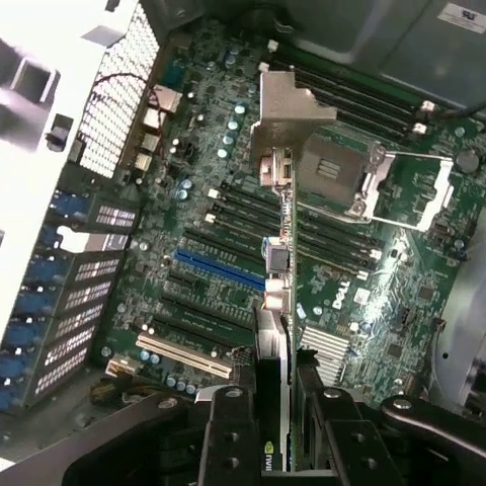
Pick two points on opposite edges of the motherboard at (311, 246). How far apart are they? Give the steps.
Physical span ≈ 29.3 cm
Endpoints: (137, 190), (449, 291)
Span in pixels = √((449 - 137)² + (291 - 190)²) = 328 px
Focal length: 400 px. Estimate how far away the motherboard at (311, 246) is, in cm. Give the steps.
Depth = focal length × physical span / span in pixels = 400 × 29.3 / 328 = 35.7 cm
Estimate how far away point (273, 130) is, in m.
0.132
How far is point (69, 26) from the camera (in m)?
0.370
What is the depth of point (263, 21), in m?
0.332
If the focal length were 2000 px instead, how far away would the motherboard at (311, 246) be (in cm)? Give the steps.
Depth = focal length × physical span / span in pixels = 2000 × 29.3 / 328 = 178.7 cm
